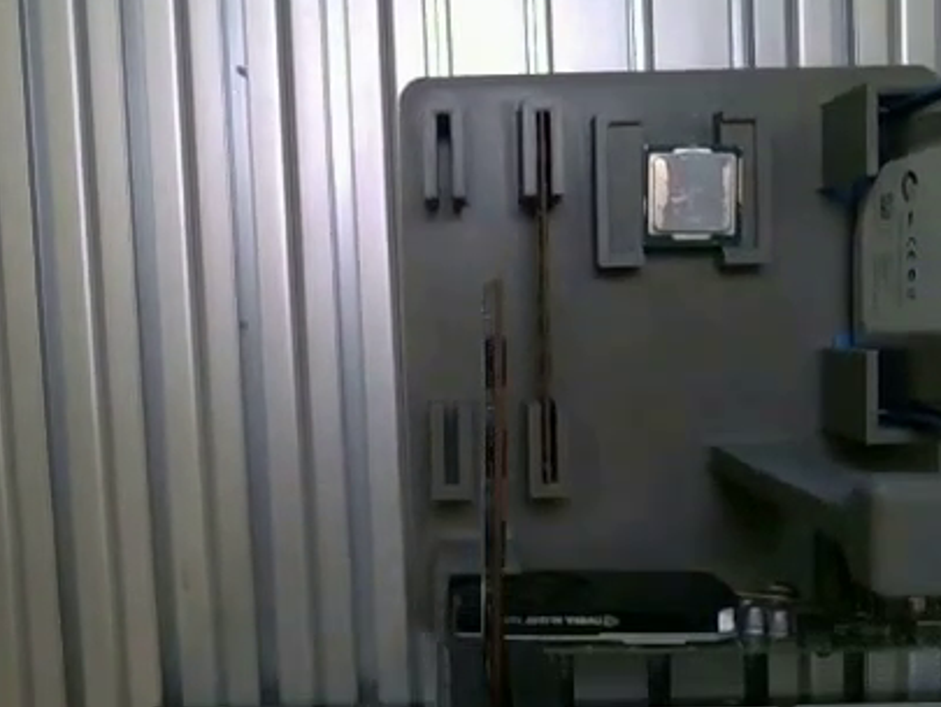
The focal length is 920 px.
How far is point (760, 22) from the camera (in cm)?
35.1
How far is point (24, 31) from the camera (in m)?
0.356
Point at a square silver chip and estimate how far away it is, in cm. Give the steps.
Location: (691, 180)
Edge pixels: (692, 147), (692, 243)
Span in pixels = 243 - 147 = 96 px
Actual span ~ 3.5 cm
Distance = focal length * actual span / span in pixels = 920 * 3.5 / 96 = 33.5 cm
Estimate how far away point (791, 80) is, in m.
0.344
